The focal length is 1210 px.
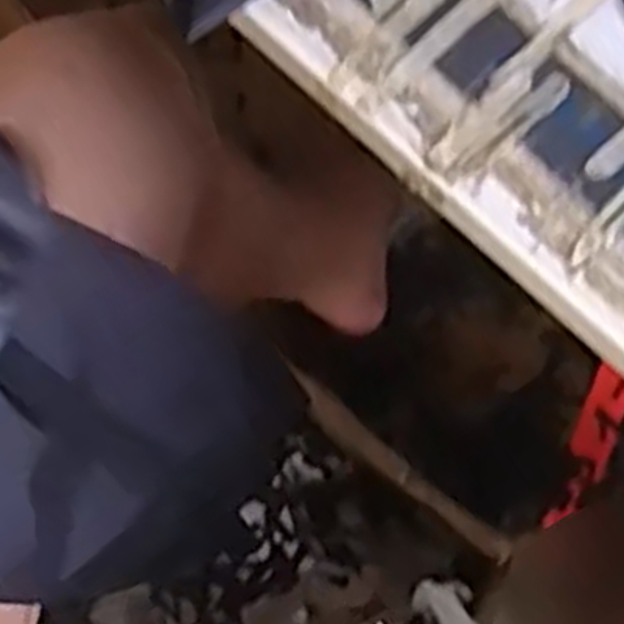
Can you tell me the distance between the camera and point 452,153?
0.47 metres

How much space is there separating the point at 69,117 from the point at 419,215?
1.652 feet

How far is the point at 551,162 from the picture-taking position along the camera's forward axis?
47.1cm

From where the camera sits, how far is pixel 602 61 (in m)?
0.49

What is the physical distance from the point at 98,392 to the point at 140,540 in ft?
0.29

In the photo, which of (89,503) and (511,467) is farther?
(511,467)

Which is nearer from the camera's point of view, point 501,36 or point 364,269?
point 501,36

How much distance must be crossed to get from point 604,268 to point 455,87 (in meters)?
0.09

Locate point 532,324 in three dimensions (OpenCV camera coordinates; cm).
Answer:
(18.5, 1.1, 101.6)

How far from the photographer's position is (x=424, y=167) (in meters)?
0.47

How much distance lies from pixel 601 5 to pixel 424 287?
54.5 centimetres

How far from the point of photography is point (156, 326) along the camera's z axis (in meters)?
0.61

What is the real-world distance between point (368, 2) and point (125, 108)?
0.493 feet

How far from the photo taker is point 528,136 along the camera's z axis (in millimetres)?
474

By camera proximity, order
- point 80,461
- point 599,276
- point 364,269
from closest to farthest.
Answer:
point 599,276
point 80,461
point 364,269

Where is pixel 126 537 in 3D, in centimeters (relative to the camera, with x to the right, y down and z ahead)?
(-9.5, 11.5, 61.5)

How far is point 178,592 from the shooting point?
995 mm

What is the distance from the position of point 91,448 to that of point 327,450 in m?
0.52

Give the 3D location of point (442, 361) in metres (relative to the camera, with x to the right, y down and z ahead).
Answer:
(0.110, 0.042, 1.025)

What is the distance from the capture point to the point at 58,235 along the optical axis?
1.820 ft

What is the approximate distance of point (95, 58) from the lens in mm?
582

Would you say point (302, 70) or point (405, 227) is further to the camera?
point (405, 227)

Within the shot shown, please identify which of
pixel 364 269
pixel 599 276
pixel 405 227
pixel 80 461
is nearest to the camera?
pixel 599 276
